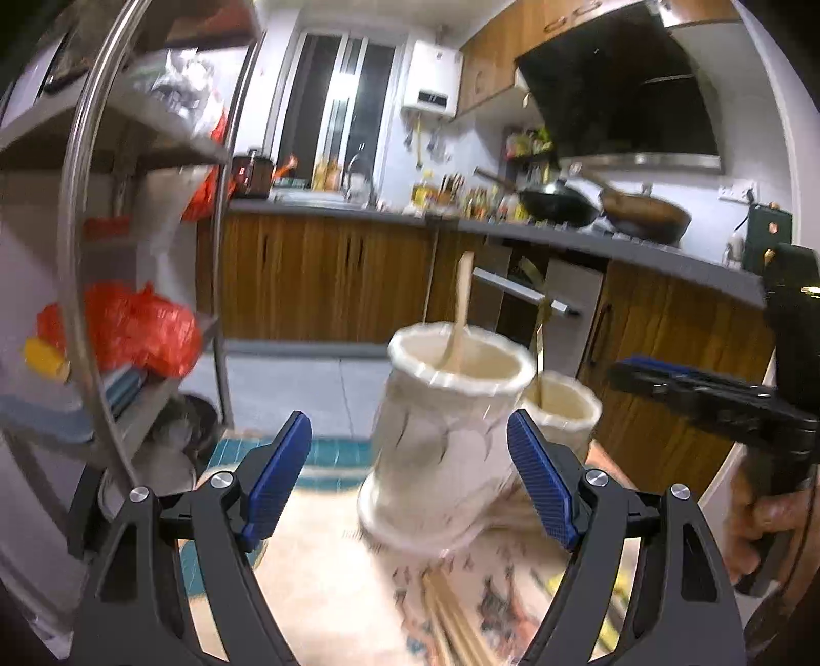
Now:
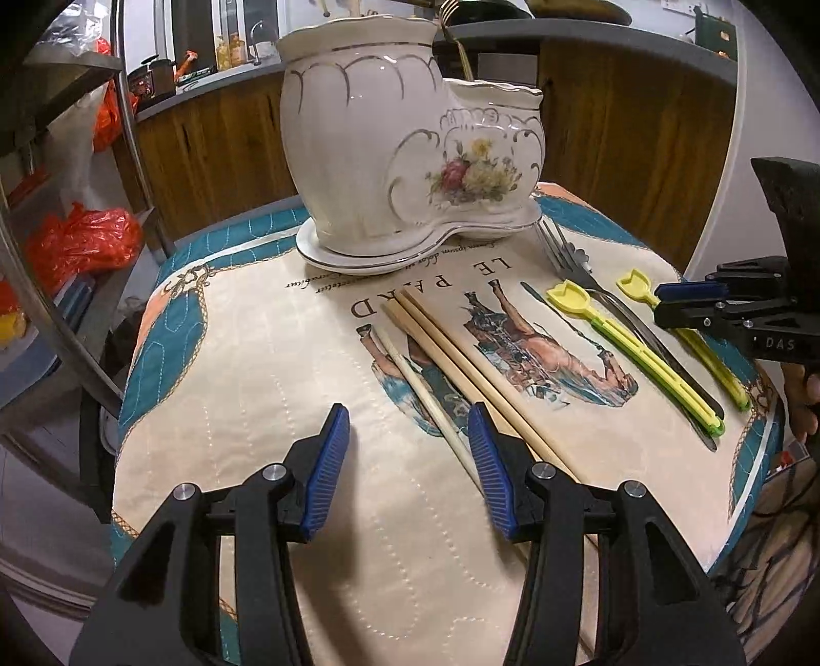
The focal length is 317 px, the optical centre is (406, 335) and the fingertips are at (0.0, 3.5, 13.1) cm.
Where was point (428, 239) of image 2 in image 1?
[468, 532]
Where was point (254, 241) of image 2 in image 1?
[319, 469]
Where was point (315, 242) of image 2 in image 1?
[375, 506]
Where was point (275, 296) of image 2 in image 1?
[330, 540]
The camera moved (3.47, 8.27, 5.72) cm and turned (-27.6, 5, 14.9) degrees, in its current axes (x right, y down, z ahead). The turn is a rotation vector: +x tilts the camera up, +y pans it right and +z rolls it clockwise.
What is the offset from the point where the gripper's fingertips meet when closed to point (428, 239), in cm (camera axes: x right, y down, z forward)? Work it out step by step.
Same point in image 1: (468, 532)
Lens distortion: too large to triangulate
Depth by eye ≈ 18.3 cm
Right of the camera ≈ 1.3 cm
Down from the camera ≈ -5.8 cm
Offset = (right, down, depth) - fingertips = (1.3, -5.8, 18.3) - (0.0, 3.5, 13.1) = (1.3, -9.3, 5.2) cm
Between the fingers? no
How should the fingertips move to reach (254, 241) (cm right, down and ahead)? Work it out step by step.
Same point in image 1: (319, 469)
Lens distortion: too large to triangulate
Depth by eye ≈ 22.0 cm
Right of the camera ≈ -11.9 cm
Down from the camera ≈ -7.4 cm
Offset = (right, down, depth) - fingertips = (-11.9, -7.4, 22.0) - (0.0, 3.5, 13.1) = (-11.9, -10.9, 8.9) cm
Between the fingers? no
